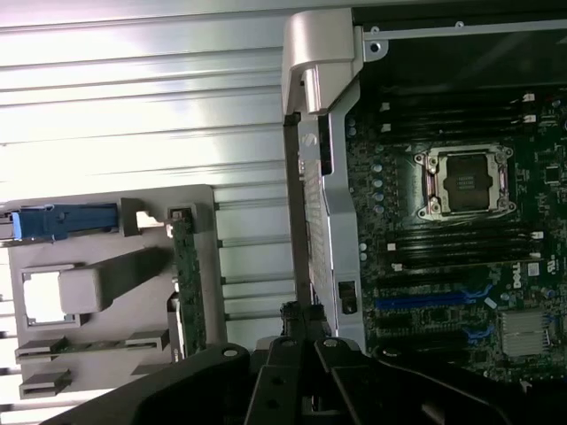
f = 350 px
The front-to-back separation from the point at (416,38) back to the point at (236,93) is 16.0 centimetres.
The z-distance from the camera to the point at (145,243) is 36.6 centimetres.
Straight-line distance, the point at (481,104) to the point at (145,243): 37.3 centimetres.
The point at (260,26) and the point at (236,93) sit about 7.4 centimetres from each other.
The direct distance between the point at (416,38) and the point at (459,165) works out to 18.4 centimetres.
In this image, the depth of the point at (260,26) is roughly 36.0 centimetres.
